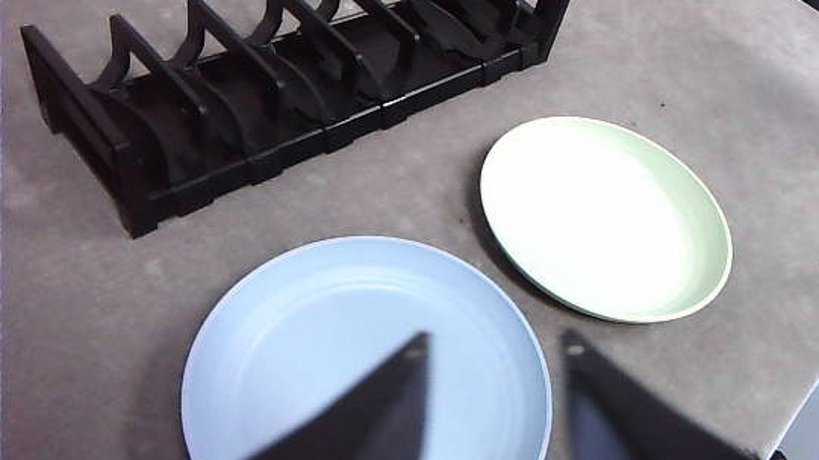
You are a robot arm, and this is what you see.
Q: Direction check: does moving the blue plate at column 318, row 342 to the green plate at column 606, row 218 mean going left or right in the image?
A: right
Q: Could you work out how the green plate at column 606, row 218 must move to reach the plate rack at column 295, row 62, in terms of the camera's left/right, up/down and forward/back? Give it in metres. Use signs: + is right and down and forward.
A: -0.240, -0.120, -0.015
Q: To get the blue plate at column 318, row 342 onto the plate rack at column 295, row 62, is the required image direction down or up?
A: up
